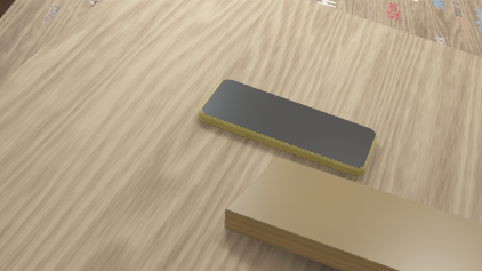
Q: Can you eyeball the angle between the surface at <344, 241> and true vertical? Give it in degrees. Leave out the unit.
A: 82
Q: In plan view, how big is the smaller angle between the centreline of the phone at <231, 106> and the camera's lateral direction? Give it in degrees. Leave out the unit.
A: 18
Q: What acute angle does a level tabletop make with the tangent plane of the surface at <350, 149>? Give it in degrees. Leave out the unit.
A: 0
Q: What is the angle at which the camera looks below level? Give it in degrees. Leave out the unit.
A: 33
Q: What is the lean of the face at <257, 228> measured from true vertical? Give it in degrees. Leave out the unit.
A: 1
